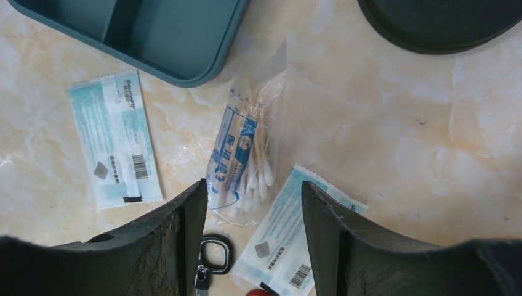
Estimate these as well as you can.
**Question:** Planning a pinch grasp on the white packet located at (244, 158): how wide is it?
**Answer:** ~41 mm.

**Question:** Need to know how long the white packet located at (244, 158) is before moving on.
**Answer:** ~125 mm.

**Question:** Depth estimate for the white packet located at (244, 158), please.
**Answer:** ~171 mm.

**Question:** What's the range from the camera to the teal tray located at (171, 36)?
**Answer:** ~191 mm.

